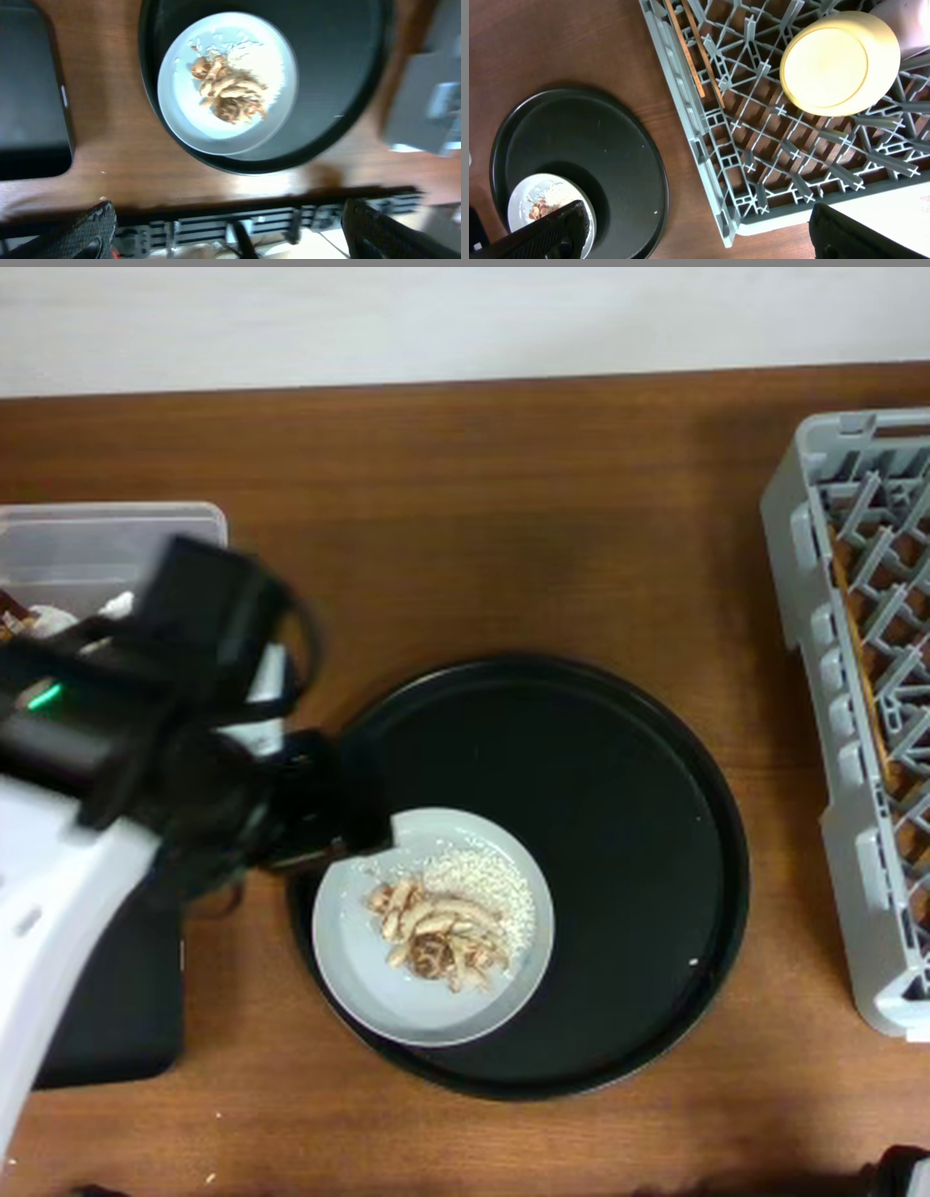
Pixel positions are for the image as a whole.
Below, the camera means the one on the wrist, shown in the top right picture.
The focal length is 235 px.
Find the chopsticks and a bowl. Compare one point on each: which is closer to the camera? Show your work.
Chopsticks: at (690, 60), depth ~ 34.5 cm
Bowl: at (829, 61), depth ~ 23.7 cm
Comparison: 23.7 < 34.5
Answer: bowl
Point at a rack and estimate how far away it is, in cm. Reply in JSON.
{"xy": [771, 144], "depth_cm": 35.5}
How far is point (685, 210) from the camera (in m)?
0.398
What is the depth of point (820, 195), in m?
0.340
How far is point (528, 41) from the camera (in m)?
0.427
